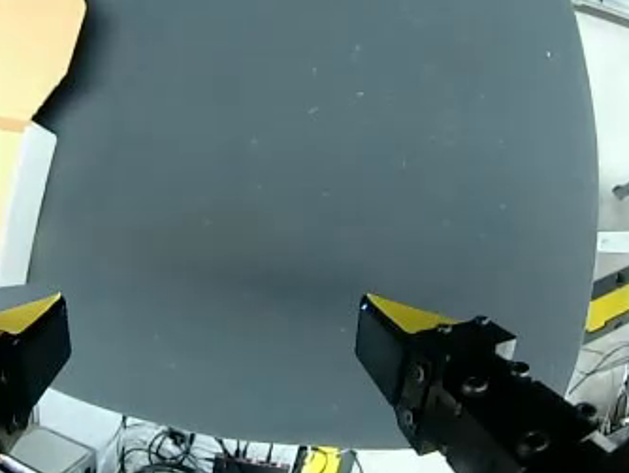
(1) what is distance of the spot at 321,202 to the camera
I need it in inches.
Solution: 11.0 in.
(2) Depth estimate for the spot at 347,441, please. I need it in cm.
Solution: 28.2 cm.
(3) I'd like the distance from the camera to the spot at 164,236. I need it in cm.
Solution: 28.2 cm.
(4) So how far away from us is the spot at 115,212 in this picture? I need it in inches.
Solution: 11.1 in.
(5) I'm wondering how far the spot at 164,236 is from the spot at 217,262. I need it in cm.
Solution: 4.5 cm.
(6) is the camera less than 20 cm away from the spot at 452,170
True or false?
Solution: False.
